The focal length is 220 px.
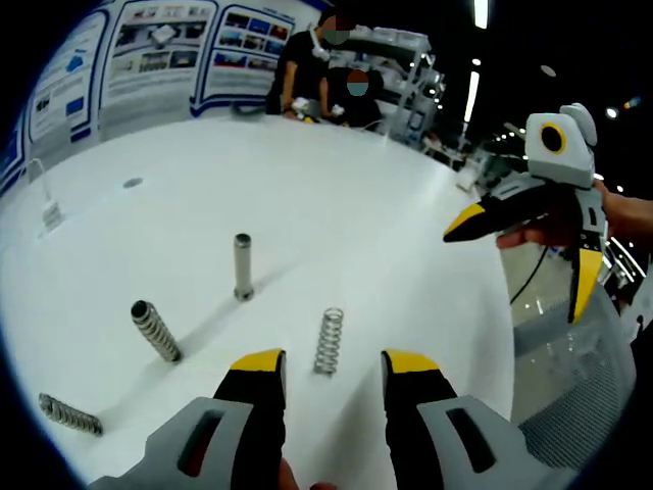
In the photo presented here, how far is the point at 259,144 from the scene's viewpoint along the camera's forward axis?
491 millimetres

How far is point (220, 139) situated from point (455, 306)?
2.054 ft

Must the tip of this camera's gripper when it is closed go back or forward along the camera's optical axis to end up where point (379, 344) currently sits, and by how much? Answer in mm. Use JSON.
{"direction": "forward", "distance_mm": 44}

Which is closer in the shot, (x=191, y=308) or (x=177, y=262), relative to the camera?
(x=191, y=308)

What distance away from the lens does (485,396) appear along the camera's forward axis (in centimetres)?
12.8

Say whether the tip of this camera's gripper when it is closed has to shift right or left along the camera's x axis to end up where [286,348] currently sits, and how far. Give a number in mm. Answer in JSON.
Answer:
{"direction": "left", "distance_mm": 34}

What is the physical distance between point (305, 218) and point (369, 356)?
0.182m

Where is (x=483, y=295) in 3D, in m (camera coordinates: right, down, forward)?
(0.217, 0.064, 0.247)

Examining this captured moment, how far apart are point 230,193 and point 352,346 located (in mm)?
250

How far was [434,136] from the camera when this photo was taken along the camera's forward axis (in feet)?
14.142

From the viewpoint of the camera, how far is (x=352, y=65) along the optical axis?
1790 millimetres

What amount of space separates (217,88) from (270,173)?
2.031 meters

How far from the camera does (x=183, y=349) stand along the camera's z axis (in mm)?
111

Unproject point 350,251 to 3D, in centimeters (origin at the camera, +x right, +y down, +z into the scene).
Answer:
(2.3, 0.1, 24.3)

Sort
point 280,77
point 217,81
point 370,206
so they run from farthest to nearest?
point 217,81
point 280,77
point 370,206

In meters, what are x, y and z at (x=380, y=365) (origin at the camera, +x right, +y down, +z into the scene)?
(0.038, 0.087, 0.144)

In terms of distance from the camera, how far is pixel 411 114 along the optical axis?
105.68 inches

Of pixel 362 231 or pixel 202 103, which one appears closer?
pixel 362 231

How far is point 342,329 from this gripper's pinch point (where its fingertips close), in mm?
47

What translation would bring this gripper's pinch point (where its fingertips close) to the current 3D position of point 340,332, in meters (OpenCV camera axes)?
(0.004, 0.004, 0.041)

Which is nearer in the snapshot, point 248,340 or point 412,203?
point 248,340

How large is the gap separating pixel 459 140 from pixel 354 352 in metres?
5.839

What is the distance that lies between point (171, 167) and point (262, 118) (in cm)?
73.8

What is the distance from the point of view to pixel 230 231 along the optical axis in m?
0.216

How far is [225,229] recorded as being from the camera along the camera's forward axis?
21.7 centimetres

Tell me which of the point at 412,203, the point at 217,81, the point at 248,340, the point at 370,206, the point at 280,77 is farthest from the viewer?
the point at 217,81

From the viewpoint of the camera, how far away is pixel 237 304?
6.06 inches
